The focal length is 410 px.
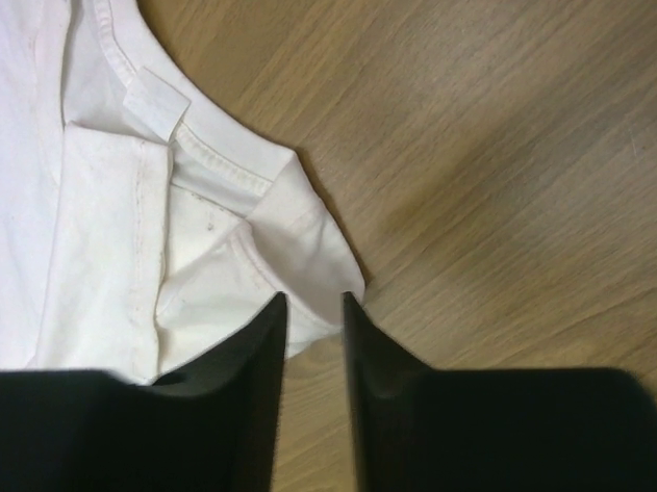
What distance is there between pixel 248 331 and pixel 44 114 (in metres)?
0.23

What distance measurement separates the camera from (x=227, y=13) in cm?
19.4

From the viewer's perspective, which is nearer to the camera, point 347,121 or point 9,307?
point 347,121

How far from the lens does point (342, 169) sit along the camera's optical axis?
0.20 m

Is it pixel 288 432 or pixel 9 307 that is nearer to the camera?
pixel 288 432

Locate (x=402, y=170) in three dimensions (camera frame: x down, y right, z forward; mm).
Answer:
(-35, 34, 190)

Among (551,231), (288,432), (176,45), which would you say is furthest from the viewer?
(288,432)

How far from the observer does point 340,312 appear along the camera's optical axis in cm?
19.8

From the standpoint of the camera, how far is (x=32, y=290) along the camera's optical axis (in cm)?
29.1

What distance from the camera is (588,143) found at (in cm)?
16.4

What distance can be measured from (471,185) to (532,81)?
48 mm

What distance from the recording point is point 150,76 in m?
0.21

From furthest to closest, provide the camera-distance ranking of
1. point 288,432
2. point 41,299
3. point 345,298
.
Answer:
1. point 41,299
2. point 288,432
3. point 345,298

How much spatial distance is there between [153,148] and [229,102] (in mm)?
52

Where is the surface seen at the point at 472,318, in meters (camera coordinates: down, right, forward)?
(0.036, 0.071, 0.200)

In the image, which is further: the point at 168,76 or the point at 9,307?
the point at 9,307

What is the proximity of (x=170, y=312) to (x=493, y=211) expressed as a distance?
0.610ft

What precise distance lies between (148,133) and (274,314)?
0.16 meters

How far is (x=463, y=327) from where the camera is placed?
0.665 feet

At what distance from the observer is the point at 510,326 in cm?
19.5

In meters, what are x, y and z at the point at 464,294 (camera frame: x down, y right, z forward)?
(0.024, 0.066, 0.198)

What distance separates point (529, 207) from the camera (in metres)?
0.18

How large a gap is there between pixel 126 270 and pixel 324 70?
17.1 centimetres
